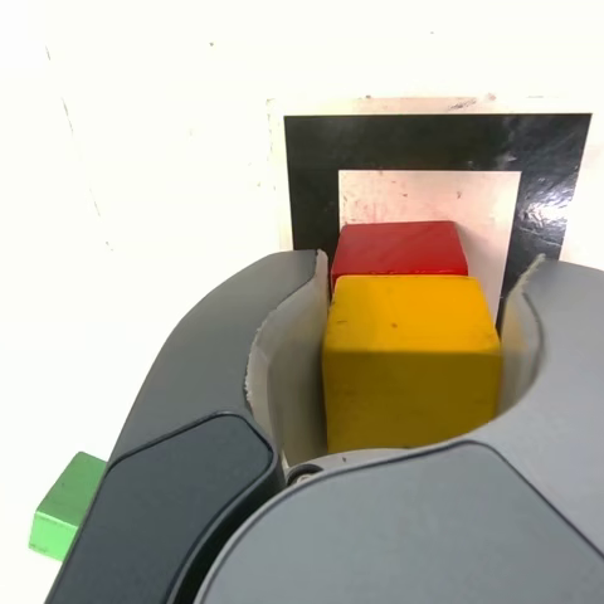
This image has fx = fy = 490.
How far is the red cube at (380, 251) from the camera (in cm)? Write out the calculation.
Actual size: about 4.0 cm
Edge pixels: (335, 255), (462, 245)
Apparent size = sqrt((462 - 335)^2 + (255 - 245)^2) = 127 px
Distance = focal length * actual size / apparent size = 490 * 4.0 / 127 = 15.4 cm
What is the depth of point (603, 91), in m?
0.146
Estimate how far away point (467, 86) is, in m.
0.151
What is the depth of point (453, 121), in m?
0.157
